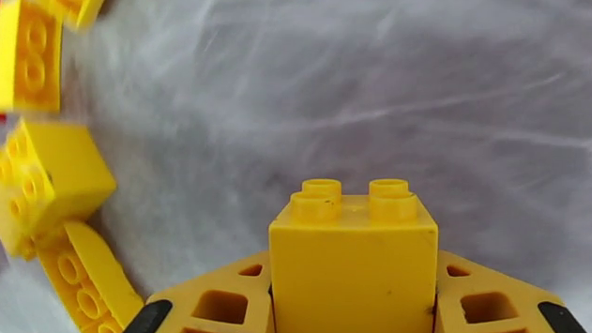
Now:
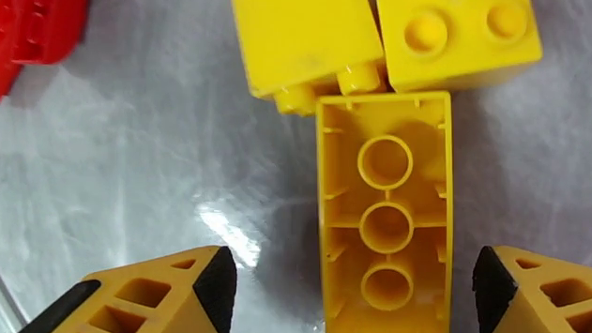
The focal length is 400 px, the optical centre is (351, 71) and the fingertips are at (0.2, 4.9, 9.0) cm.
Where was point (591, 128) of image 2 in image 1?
[182, 189]
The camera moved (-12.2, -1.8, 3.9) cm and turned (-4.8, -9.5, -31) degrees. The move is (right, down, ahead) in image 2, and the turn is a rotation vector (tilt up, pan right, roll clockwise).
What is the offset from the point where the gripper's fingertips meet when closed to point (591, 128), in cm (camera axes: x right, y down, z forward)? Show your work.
Same point in image 1: (182, 189)
Lens distortion: too large to triangulate
Depth ≈ 10.2 cm
Right of the camera ≈ 7.2 cm
Down from the camera ≈ 1.7 cm
From the fingertips = (right, down, depth) − fingertips = (7.2, 1.7, 10.2) − (0.2, 4.9, 9.0) = (7.0, -3.2, 1.2) cm
Would the fingertips close on that exact spot? no
